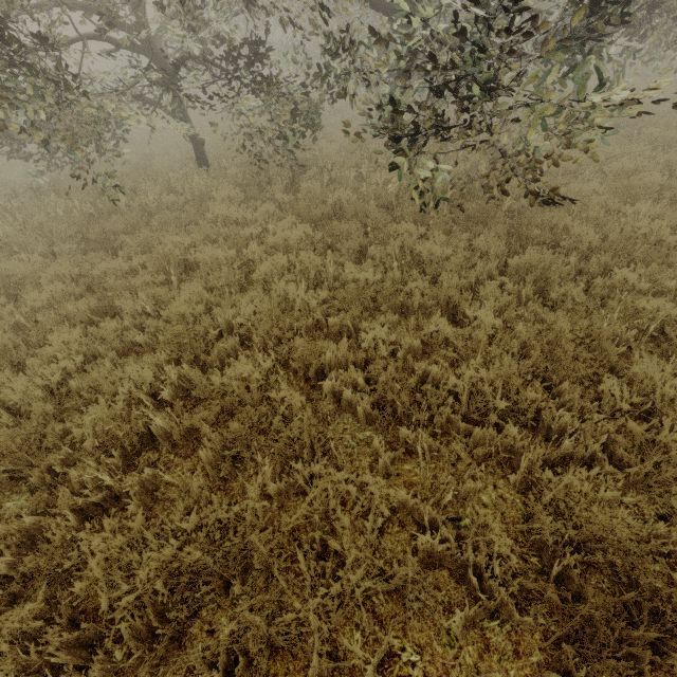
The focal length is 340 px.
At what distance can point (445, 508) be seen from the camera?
9.41ft

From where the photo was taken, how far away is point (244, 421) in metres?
3.43

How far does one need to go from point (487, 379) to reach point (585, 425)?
88cm

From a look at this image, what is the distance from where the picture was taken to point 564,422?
10.2 ft

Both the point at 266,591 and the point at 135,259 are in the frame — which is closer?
the point at 266,591

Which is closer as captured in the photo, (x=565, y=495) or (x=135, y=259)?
(x=565, y=495)

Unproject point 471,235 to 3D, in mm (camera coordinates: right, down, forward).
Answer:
(2404, -1867, 6129)

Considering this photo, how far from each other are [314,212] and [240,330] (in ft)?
11.6

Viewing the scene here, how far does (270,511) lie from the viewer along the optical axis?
2979 mm

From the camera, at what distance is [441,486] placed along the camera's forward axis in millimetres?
2820

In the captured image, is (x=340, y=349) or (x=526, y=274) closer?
(x=340, y=349)

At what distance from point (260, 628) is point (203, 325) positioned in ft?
10.2

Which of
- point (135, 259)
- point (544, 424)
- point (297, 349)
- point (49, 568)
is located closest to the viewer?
point (49, 568)

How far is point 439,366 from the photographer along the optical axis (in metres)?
3.75

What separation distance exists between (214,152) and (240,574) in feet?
47.6

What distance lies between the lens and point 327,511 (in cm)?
288

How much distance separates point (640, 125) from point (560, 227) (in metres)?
8.30

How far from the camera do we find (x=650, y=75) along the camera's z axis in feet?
58.2

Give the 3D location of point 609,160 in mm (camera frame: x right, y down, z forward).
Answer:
(6525, -4287, 8141)

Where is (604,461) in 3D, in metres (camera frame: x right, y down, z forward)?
(2.25, 1.04, 2.86)

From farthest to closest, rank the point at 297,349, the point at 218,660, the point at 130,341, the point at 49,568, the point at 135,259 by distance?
1. the point at 135,259
2. the point at 130,341
3. the point at 297,349
4. the point at 49,568
5. the point at 218,660

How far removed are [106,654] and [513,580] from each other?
9.31 ft
